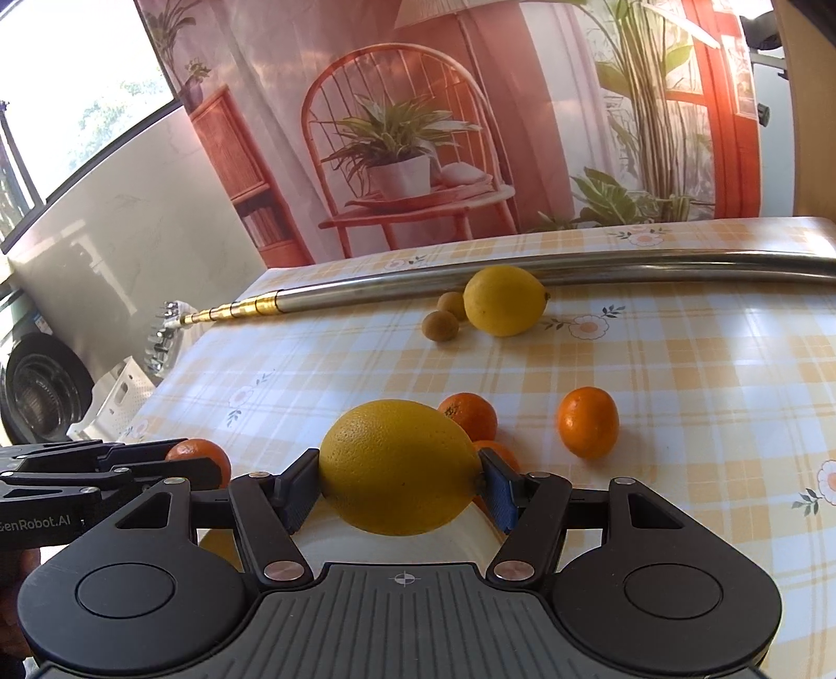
Which direction, right or left as seen in the image, should the lemon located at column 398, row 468 be nudged to get it closer to the orange located at column 588, row 413?

Right.

From the camera's viewpoint, on which side of the lemon is the orange located at column 588, row 413 not located: right or left?

Left.

